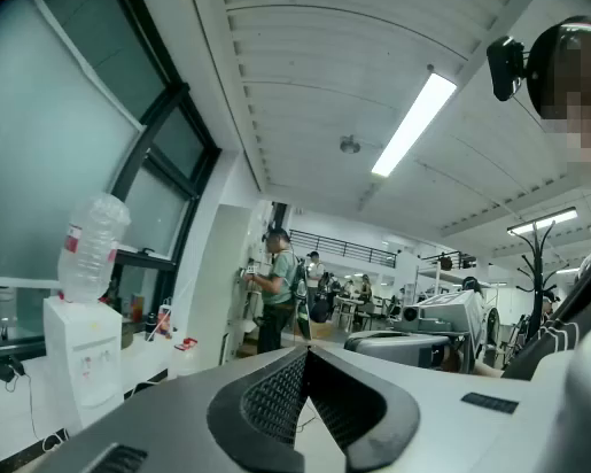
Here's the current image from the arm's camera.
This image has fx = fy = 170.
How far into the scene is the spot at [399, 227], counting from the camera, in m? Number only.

3.11

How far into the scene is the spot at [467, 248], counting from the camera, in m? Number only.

2.86

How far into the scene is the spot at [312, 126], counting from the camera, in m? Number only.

1.85

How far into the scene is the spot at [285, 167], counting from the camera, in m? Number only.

2.71

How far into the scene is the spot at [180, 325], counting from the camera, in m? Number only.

1.50

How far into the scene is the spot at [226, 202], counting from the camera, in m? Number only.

2.05

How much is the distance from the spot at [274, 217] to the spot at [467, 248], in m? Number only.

4.78

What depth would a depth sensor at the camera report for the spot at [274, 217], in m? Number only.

4.62

